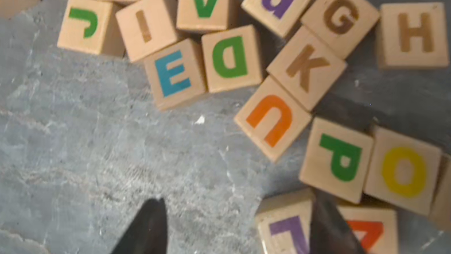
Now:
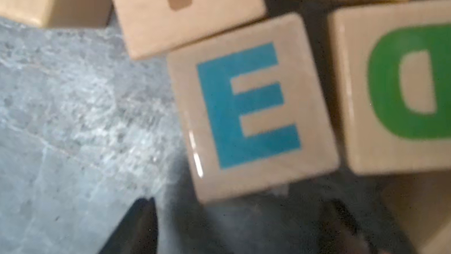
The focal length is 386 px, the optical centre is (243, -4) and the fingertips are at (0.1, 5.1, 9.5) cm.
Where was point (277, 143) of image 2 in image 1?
[183, 85]
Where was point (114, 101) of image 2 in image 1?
[128, 90]
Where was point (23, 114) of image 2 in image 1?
[88, 101]
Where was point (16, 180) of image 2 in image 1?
[85, 131]
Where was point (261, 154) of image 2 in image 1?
[178, 90]
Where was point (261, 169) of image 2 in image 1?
[178, 95]
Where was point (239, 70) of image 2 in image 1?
[169, 61]
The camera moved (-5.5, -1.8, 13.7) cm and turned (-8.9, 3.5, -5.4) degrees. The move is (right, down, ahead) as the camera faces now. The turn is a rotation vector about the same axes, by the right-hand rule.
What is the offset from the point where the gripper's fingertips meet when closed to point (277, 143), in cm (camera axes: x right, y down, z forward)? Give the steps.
Match in image 1: (183, 85)
Lens distortion: small
Without the rotation = (183, 85) rotated by (8.9, -3.5, 5.4) degrees = (155, 17)
Shift in y = 17 - 143 = -126 px
Pixels from centre = 17 - (-4) = 21 px
Depth = (focal length * move down - pixels from centre * move ahead) / shift = (386 * (-1.8) - 21 * 13.7) / (-126) = (-694.8 - 287.7) / (-126) = -982.5 / (-126) = 7.8 cm
Right of the camera: about 0.7 cm
Down from the camera: about 2.8 cm
Offset = (right, down, depth) - fingertips = (0.7, 2.8, 7.8) - (0.1, 5.1, 9.5) = (0.6, -2.3, -1.7) cm
Between the fingers? no
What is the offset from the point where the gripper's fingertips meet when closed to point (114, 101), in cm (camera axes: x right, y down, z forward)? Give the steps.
Match in image 1: (128, 90)
Lens distortion: small
Without the rotation = (128, 90) rotated by (8.9, -3.5, 5.4) degrees = (99, 17)
Shift in y = 17 - 101 = -84 px
Pixels from centre = 17 - (-4) = 21 px
Depth = (focal length * move down - pixels from centre * move ahead) / shift = (386 * (-1.8) - 21 * 13.7) / (-84) = (-694.8 - 287.7) / (-84) = -982.5 / (-84) = 11.7 cm
Right of the camera: about -3.9 cm
Down from the camera: about 3.0 cm
Offset = (right, down, depth) - fingertips = (-3.9, 3.0, 11.7) - (0.1, 5.1, 9.5) = (-4.0, -2.1, 2.2) cm
Between the fingers? no
